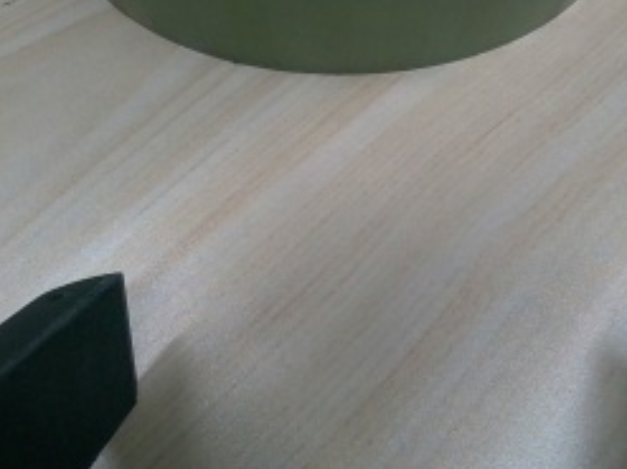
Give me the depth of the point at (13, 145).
12.9 cm
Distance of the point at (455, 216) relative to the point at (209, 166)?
5.4 cm
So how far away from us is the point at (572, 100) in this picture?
12.6 cm
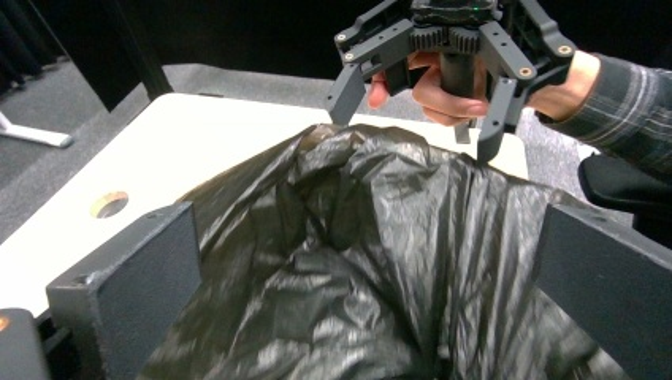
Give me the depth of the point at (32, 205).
133.4 cm
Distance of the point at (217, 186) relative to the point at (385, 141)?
8.9 cm
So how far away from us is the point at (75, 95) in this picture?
188.4 cm
